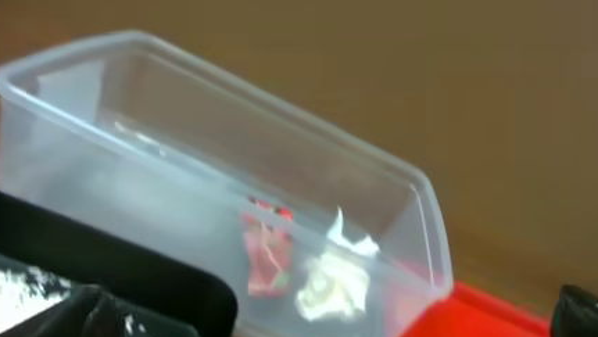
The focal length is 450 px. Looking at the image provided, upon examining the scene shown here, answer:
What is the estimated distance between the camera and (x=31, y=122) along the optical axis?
0.272 m

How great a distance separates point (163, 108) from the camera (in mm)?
446

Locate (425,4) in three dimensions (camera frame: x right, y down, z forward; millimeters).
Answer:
(154, -200, 530)

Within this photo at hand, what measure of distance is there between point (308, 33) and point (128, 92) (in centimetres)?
23.6

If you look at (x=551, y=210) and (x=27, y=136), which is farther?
(x=551, y=210)

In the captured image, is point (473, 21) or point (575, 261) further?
point (575, 261)

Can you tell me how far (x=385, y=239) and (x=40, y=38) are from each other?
46.3 centimetres

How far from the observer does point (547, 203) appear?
62.6 centimetres

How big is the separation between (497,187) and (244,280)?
45.8cm

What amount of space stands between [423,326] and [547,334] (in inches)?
6.64

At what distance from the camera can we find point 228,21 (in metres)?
0.570

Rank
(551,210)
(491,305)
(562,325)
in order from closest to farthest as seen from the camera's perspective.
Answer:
(562,325)
(491,305)
(551,210)

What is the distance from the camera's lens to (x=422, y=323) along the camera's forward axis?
40.6cm

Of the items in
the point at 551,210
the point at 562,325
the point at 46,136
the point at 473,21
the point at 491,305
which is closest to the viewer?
the point at 562,325

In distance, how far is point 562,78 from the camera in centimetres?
54.7

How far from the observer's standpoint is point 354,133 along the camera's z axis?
2.022 feet

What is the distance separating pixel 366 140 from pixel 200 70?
274mm

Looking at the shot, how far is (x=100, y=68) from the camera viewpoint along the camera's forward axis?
0.389 m

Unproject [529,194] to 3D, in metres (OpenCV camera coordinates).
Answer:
(0.333, 0.038, 0.624)

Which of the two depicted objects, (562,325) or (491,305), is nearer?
(562,325)

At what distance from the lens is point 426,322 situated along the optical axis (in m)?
0.409

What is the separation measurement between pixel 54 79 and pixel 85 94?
51 millimetres

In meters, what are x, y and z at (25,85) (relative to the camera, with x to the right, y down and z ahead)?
(-0.173, -0.053, 0.299)
